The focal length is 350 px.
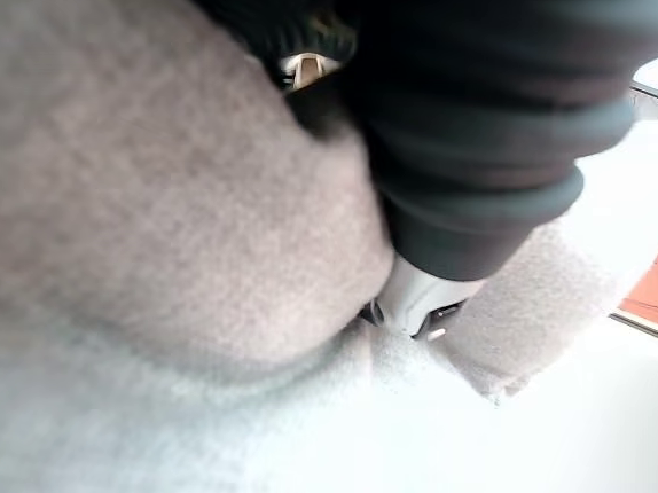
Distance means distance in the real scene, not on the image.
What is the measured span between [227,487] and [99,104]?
6.9 cm

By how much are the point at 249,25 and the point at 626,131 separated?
0.076 m

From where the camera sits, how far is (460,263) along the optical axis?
8.0 centimetres

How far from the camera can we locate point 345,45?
3.46 inches

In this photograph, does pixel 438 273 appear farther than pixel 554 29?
Yes

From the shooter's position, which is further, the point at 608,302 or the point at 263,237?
the point at 608,302

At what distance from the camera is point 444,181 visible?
68mm

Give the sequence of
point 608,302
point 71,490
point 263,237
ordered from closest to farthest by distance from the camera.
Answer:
point 71,490 < point 263,237 < point 608,302

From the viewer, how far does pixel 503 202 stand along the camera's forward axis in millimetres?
72

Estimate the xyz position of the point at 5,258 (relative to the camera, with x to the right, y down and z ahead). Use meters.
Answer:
(-0.047, 0.002, 0.049)

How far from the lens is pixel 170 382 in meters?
0.062

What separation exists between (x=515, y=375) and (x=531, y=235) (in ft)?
0.182

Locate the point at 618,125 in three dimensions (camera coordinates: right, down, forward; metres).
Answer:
(0.054, -0.023, 0.065)

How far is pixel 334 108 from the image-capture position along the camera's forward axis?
69 millimetres

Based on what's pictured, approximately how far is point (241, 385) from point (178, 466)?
0.058 ft

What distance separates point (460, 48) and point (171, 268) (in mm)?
61

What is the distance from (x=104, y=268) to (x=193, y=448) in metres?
0.036

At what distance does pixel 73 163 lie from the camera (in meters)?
0.049

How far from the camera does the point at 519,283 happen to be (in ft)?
0.322

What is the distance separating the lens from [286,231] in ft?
0.239

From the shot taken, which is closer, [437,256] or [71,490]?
[71,490]

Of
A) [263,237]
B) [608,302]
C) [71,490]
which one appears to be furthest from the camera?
[608,302]

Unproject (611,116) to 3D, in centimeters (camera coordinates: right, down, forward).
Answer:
(5.0, -2.3, 6.2)
